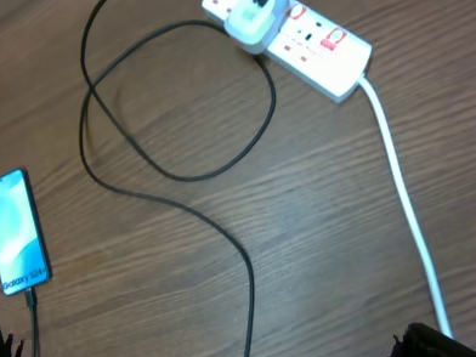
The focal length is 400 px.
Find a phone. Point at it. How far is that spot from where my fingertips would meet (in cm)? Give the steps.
Where the fingertips would meet: pixel (209, 342), depth ≈ 9.5 cm
Phone: pixel (7, 197), depth ≈ 53.1 cm
Forward = object depth - fingertip depth = 53.1 - 9.5 = 43.6 cm
Right of the fingertips ≈ -27.3 cm
Down from the fingertips ≈ -3.5 cm
Straight-line distance = √(forward² + right² + down²) = √(43.6² + (-27.3)² + (-3.5)²) = 51.6 cm
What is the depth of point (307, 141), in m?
0.436
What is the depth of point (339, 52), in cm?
41.2
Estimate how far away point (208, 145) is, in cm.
46.9
